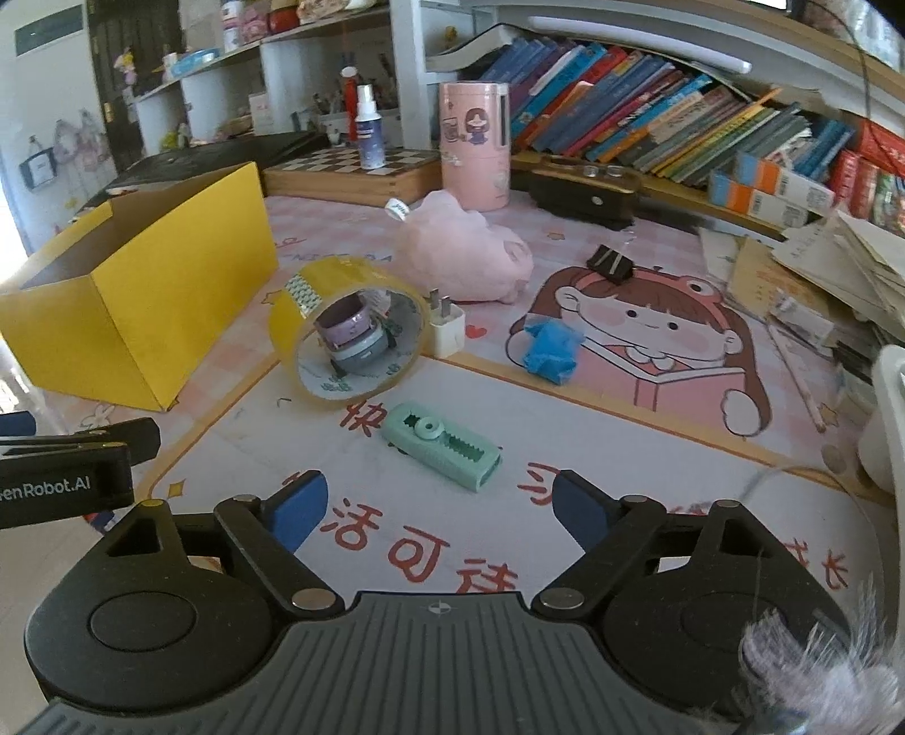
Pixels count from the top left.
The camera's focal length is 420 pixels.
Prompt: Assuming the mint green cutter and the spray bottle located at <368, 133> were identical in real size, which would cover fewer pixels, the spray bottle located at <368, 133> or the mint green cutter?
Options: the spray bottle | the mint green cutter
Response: the spray bottle

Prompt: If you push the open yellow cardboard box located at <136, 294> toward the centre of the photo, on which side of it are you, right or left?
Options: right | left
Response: left

